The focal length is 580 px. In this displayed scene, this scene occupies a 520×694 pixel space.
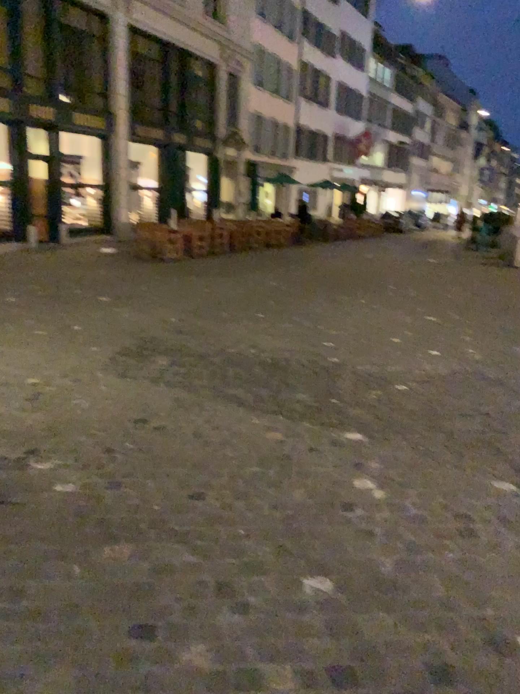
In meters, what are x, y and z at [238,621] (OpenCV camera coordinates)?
(-0.06, 0.89, 1.81)

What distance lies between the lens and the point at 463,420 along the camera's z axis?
3.46 meters

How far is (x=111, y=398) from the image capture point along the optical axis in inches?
149

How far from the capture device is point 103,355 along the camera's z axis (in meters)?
4.77

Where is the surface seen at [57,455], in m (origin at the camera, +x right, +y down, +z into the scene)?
(-1.03, 0.59, 2.94)

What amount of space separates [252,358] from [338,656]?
3.11 m

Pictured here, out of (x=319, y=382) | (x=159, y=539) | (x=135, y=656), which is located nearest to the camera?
(x=135, y=656)

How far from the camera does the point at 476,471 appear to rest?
2828mm

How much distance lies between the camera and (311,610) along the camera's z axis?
1.87 meters

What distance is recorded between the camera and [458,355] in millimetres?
4762

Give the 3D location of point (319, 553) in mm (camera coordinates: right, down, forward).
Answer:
(228, 801, 2160)

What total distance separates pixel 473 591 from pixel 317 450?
119 cm

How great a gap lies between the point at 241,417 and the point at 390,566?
1541 mm

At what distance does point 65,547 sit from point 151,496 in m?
0.48

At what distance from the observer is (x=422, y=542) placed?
224 centimetres

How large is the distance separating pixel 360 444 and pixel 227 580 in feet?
4.35

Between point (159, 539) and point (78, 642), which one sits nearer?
point (78, 642)

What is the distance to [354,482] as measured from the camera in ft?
8.85

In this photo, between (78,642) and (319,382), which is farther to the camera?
(319,382)

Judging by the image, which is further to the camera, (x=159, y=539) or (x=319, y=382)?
(x=319, y=382)

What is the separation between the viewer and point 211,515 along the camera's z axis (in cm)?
241

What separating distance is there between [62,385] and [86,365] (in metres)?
0.46

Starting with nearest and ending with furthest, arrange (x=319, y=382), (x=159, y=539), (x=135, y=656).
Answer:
(x=135, y=656) → (x=159, y=539) → (x=319, y=382)
